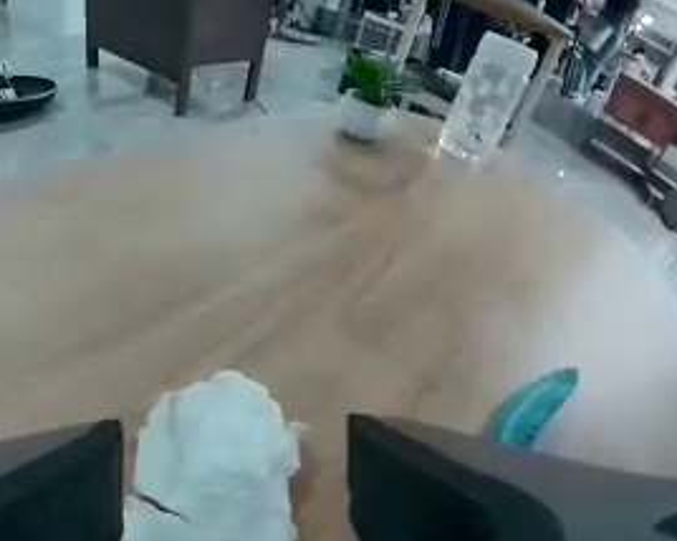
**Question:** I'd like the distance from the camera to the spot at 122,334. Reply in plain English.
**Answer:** From the viewpoint of this photo, the spot at 122,334 is 15.1 cm away.

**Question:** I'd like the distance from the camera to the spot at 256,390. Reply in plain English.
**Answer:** From the viewpoint of this photo, the spot at 256,390 is 14.1 cm away.

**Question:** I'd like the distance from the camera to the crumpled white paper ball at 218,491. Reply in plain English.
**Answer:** From the viewpoint of this photo, the crumpled white paper ball at 218,491 is 11.2 cm away.

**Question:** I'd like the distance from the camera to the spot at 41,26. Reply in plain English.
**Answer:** From the viewpoint of this photo, the spot at 41,26 is 188.8 cm away.

